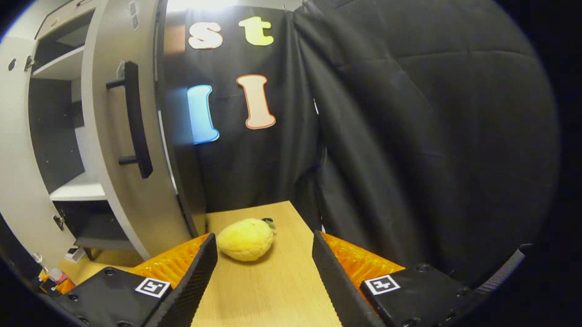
What's the distance to the point at (224, 21) from the camera position? [cm] Round it. Leave out the unit.
78
whether the point at (238, 218) is farther from the viewer than the point at (419, 142)
yep
The point at (250, 74) — depth? [cm] Round it. Leave out the unit.
88
In three-dimensional space, how far apart are the point at (380, 81) and the point at (238, 218)? [cm] Round it. Leave out the unit.
86
How far away does the point at (231, 177) sit from the point where this was shot? [cm] Round it. Leave out the unit.
89
Could you estimate how far the point at (380, 81) is from the camera? [cm] Round it. Leave out the unit.
63
What depth would a depth sensor at the camera report for the point at (340, 186)? [cm] Round it. Leave out the unit.
94
how far between the point at (231, 177) and the point at (224, 21)
[cm] Round it. Leave out the unit.
98
